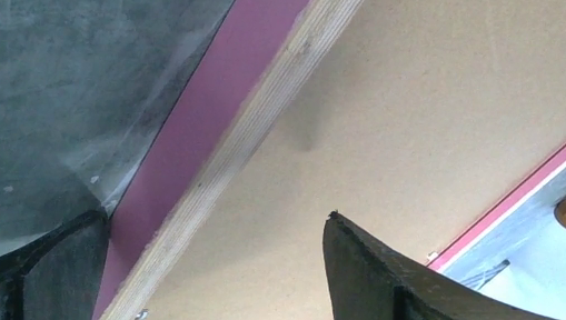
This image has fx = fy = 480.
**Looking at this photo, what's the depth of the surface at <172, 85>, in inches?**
4.8 in

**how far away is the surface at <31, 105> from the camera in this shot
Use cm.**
10.2 cm

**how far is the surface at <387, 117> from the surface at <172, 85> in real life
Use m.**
0.094 m

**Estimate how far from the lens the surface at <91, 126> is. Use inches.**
4.6 in

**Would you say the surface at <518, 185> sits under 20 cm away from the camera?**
no

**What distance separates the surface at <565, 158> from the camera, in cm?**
37.4 cm

